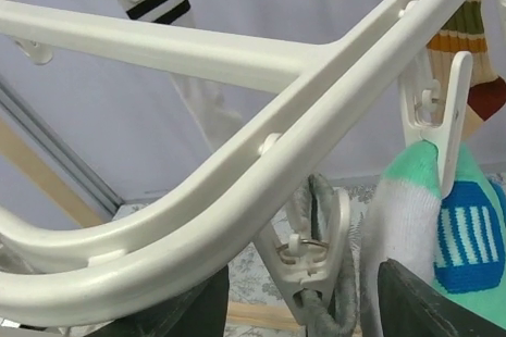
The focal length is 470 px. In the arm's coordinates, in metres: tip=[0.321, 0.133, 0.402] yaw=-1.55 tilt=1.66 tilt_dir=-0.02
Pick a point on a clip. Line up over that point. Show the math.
Clip: pixel (420, 88)
Spot straight below the gripper: (302, 270)
Error right in the image ≈ 0.050 m
Error up in the image ≈ 0.057 m
Image right, in the arm's axes = (cos(yaw), sin(yaw)) = (cos(-1.55), sin(-1.55)) = (0.021, -1.000)
Image up, in the arm's axes = (-sin(yaw), cos(yaw)) = (1.000, 0.021)
Move = error right * image right + error up * image up = 0.050 * (0.021, -1.000) + 0.057 * (1.000, 0.021) = (0.058, -0.049) m
Target = tip + move = (0.321, 0.133) + (0.058, -0.049) = (0.379, 0.084) m
Distance to move = sqrt(0.058^2 + (-0.049)^2) = 0.076 m
Lined up before the move (within 0.02 m)? 0.076 >= 0.02, so no
